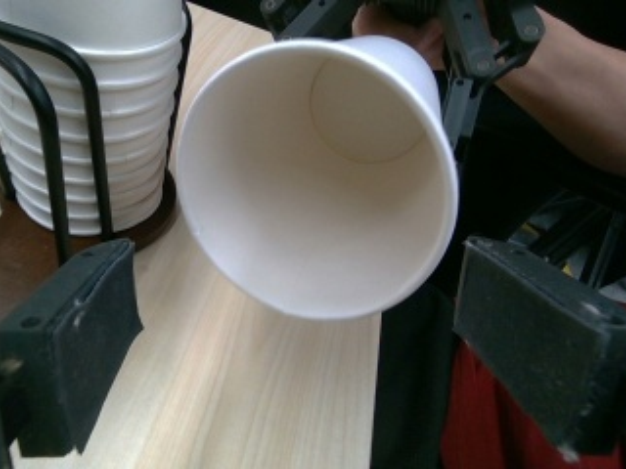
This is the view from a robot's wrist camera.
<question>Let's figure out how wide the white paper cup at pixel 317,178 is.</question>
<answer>0.084 m or so.</answer>
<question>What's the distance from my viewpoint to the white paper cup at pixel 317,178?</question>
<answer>Approximately 0.189 m.</answer>
